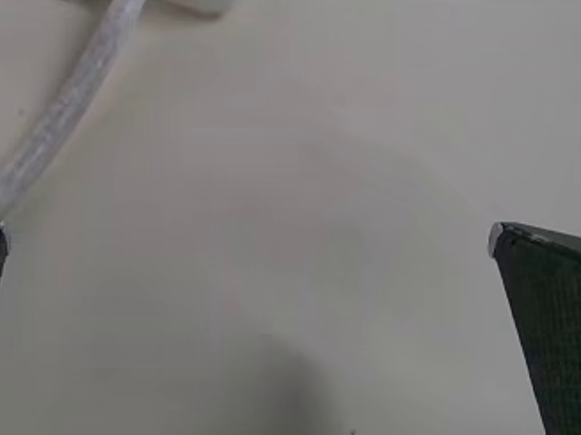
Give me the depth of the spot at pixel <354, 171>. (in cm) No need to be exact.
16 centimeters
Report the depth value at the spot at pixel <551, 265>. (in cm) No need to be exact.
9 centimeters
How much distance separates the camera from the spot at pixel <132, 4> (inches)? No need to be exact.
6 inches
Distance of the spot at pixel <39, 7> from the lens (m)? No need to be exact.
0.16 meters
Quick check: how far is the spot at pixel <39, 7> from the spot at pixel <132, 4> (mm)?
28 millimeters
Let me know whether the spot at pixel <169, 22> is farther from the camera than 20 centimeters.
no
